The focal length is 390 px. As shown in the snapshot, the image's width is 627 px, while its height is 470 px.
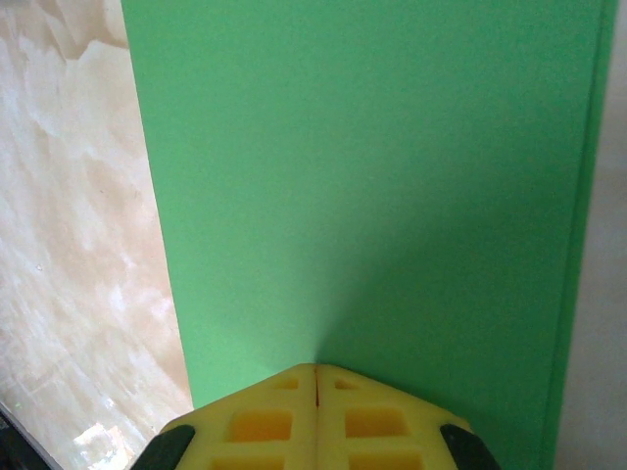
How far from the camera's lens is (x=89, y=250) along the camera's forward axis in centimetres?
14.5

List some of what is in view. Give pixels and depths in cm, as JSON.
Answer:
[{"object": "green sheet", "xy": [372, 176], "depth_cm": 7.0}]

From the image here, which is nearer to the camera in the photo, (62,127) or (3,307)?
(62,127)

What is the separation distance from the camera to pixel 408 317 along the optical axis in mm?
74

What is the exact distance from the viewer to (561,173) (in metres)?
0.05

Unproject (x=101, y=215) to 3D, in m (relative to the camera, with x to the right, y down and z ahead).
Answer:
(-0.073, -0.008, 0.132)

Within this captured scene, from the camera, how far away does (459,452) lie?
2.23 inches

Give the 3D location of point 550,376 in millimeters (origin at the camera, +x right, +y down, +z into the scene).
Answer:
(38, 22, 62)

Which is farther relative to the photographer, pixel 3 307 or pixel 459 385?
pixel 3 307

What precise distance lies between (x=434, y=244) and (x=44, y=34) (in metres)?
0.13

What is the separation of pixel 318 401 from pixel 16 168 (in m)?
0.17

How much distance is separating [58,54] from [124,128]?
0.121 ft

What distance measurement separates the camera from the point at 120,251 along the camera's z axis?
0.13 metres

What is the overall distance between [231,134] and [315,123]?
0.075ft

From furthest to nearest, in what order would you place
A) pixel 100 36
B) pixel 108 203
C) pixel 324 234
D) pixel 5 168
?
pixel 5 168
pixel 108 203
pixel 100 36
pixel 324 234

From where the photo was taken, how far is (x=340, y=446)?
58 mm

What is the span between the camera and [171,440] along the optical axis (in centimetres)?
6.0

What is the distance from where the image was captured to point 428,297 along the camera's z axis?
7.0cm
